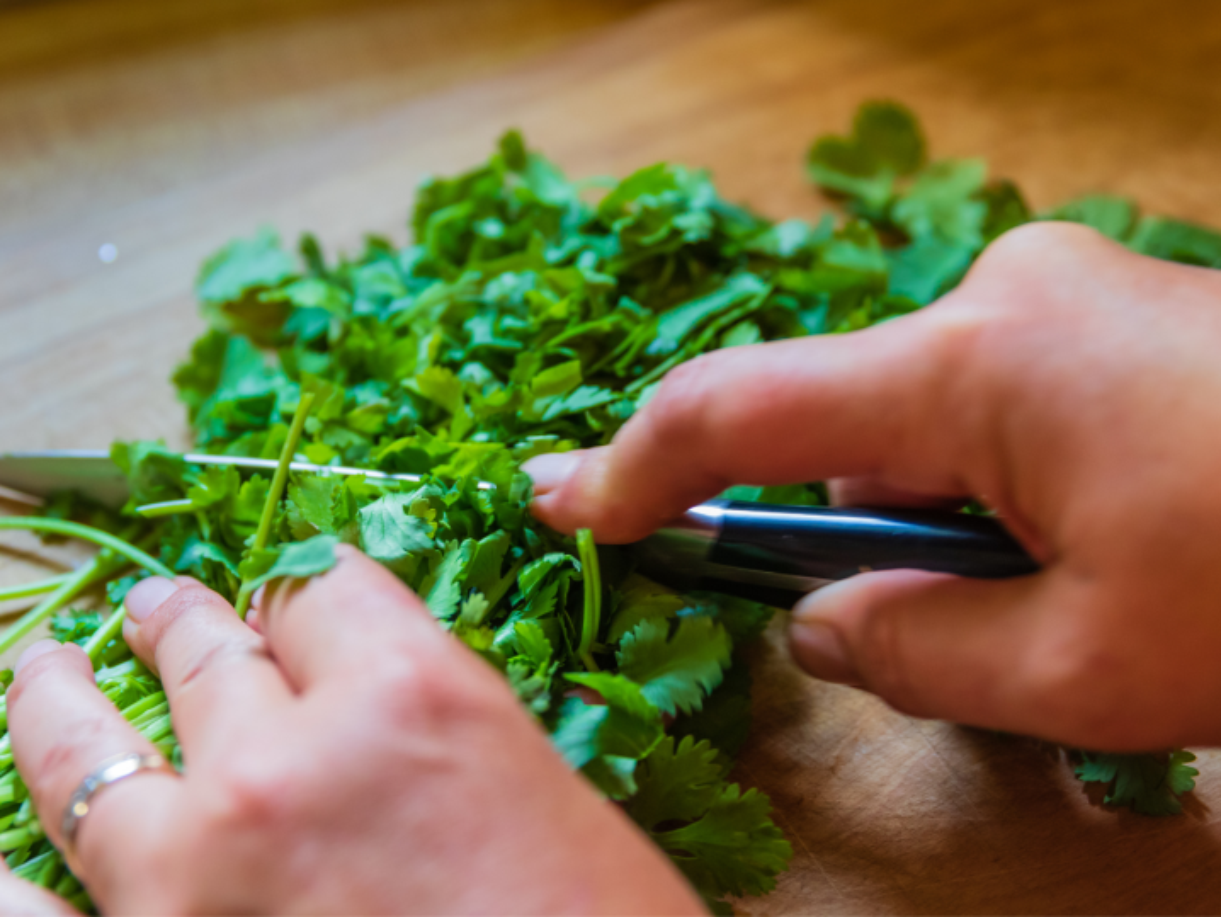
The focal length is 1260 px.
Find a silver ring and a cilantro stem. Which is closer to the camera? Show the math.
Silver ring: pixel (97, 785), depth ≈ 19.5 cm
Cilantro stem: pixel (276, 494), depth ≈ 24.3 cm
Compare the depths: 19.5 < 24.3
Answer: silver ring
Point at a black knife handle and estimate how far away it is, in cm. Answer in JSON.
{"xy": [820, 548], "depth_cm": 22.2}
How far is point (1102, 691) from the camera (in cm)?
18.3
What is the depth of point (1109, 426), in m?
0.178
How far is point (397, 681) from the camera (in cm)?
18.4
